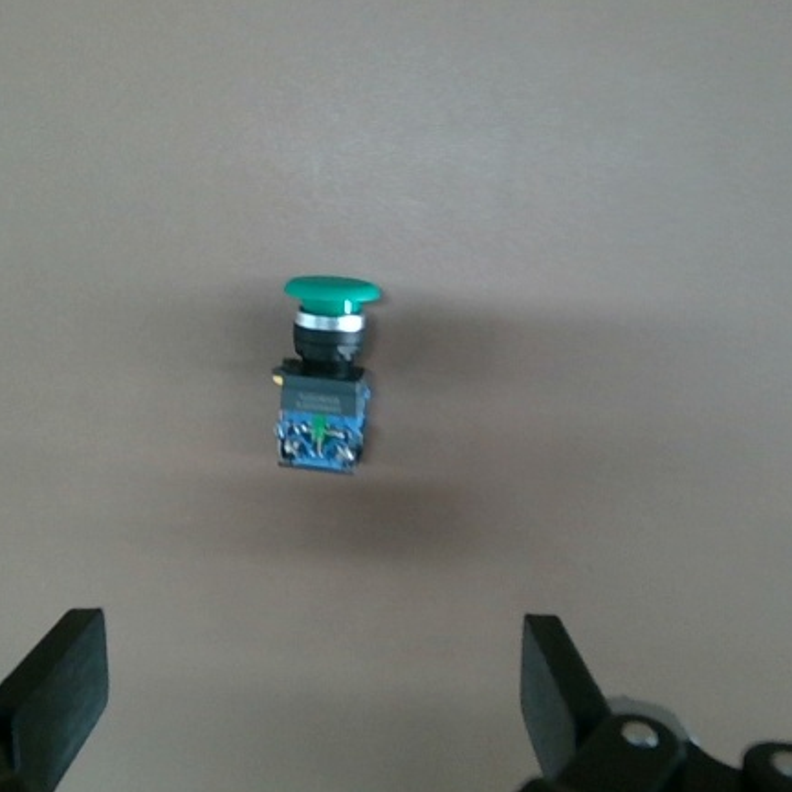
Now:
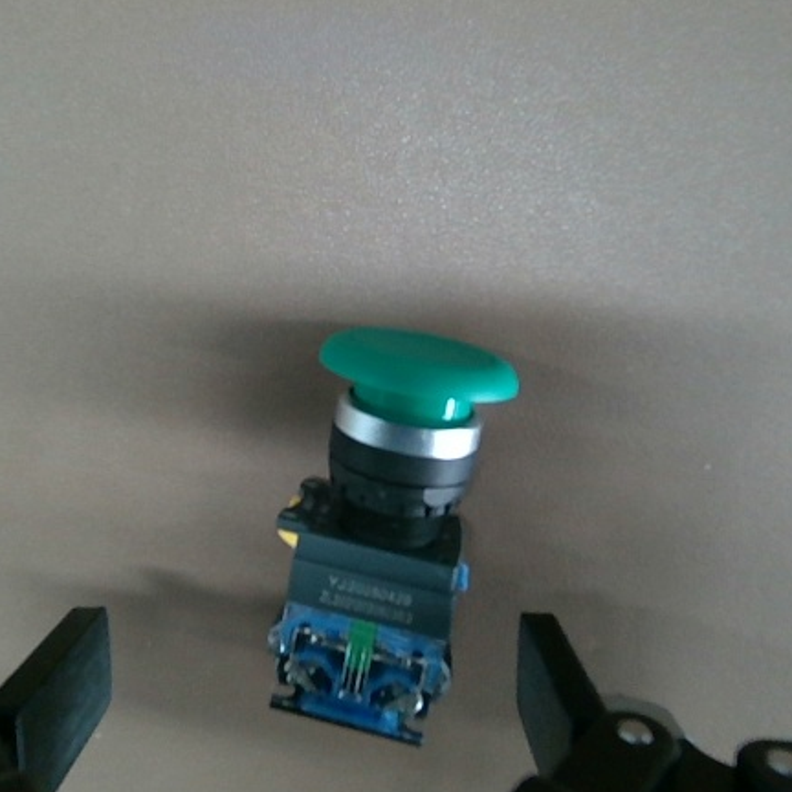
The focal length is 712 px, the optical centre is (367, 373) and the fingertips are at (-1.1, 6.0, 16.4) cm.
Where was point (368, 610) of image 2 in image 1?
[320, 409]
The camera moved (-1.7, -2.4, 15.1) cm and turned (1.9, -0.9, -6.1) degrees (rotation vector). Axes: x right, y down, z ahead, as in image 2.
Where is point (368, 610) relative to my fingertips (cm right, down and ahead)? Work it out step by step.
Same point in image 1: (320, 409)
Lens distortion: small
Corrected for the turn = (320, 409) rotated by (-1.9, 0.9, 6.1) degrees = (326, 428)
Parallax in y = 428 - 610 = -182 px
Pixels from centre = 428 - 373 = 55 px
Depth = (focal length * move down - pixels from centre * move ahead) / parallax = (712 * (-2.4) - 55 * 15.1) / (-182) = (-1708.8 - 830.5) / (-182) = -2539.3 / (-182) = 14.0 cm
Right of the camera = (x - centre x) * depth / focal length = (368 - 367) * 14.0 / 712 = 0.0 cm
Down from the camera = (y - centre y) * depth / focal length = (610 - 373) * 14.0 / 712 = 4.7 cm
Offset = (right, down, depth) - fingertips = (0.0, 4.7, 14.0) - (-1.1, 6.0, 16.4) = (1.1, -1.3, -2.4) cm
Between the fingers? maybe
